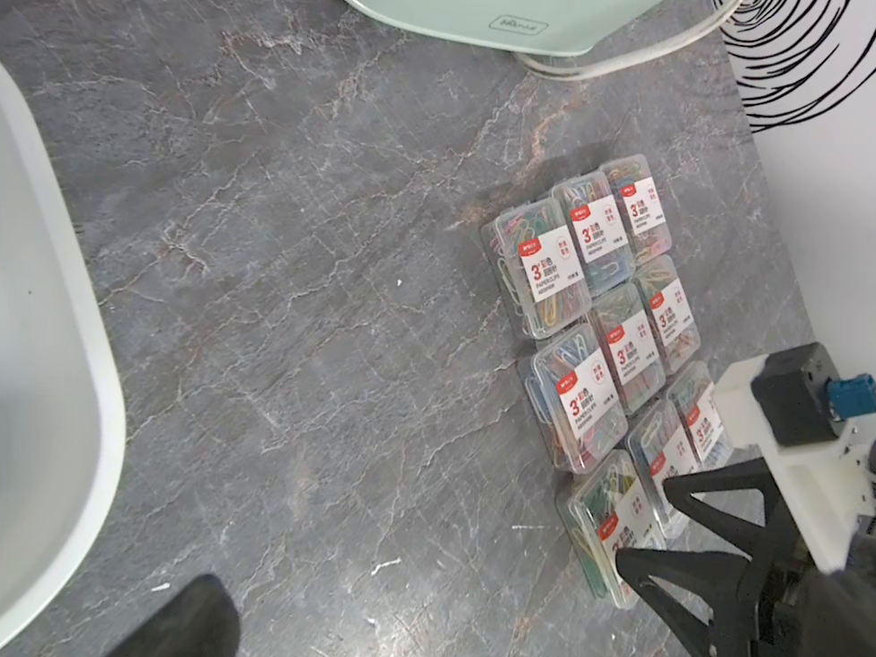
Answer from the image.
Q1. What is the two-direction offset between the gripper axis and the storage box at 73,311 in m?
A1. left 0.118 m; up 0.004 m

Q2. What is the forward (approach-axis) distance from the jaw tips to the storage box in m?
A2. 0.074 m

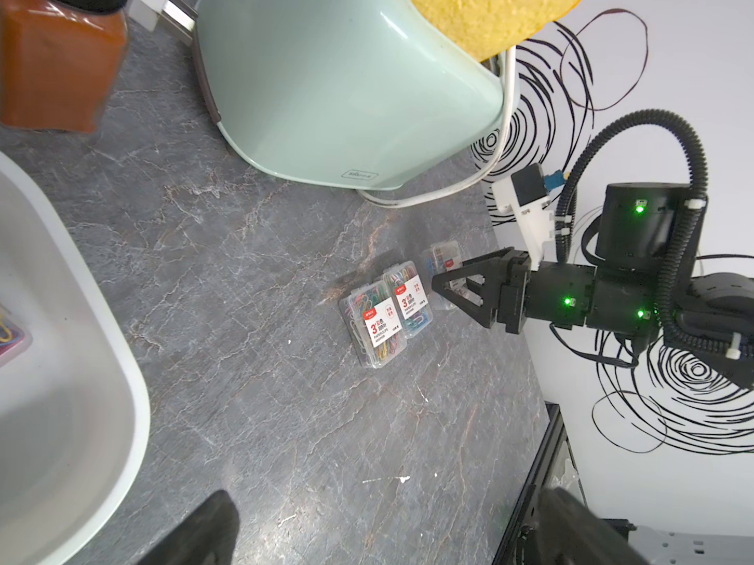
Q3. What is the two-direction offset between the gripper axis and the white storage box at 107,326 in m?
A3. left 0.116 m; up 0.016 m

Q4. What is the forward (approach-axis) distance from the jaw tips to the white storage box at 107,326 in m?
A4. 0.063 m

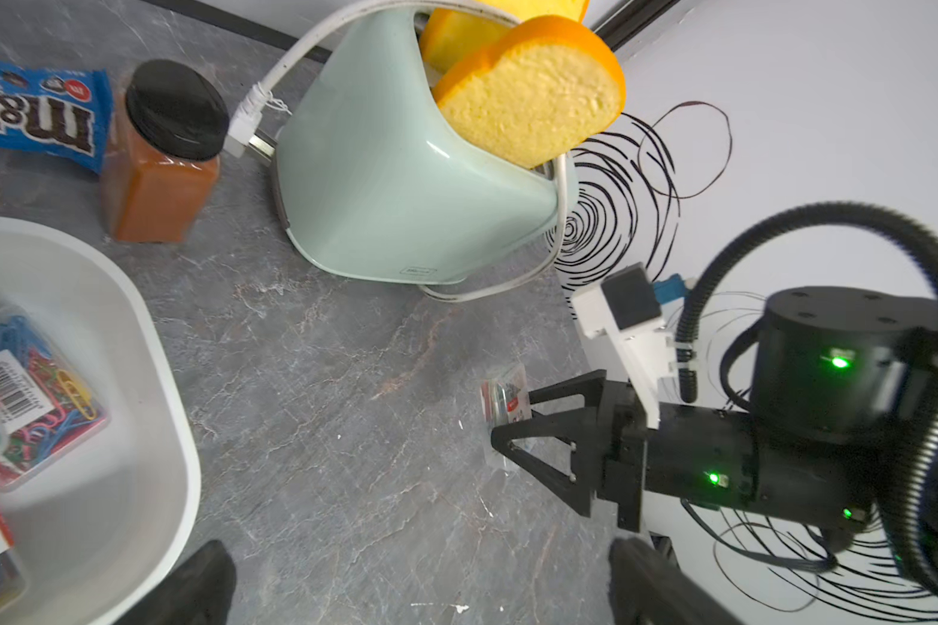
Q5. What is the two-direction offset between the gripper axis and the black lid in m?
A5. left 0.115 m; up 0.090 m

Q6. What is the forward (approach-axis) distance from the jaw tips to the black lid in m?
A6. 0.151 m

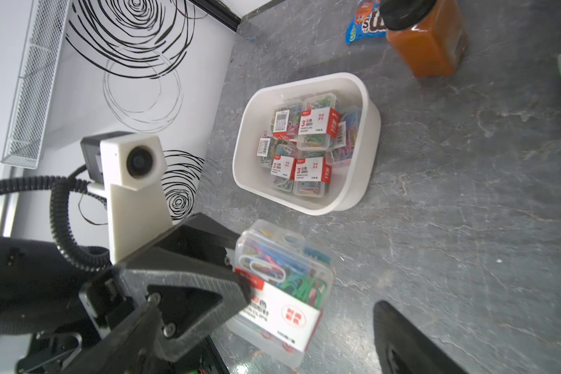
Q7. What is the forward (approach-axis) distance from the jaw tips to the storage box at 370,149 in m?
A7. 0.194 m

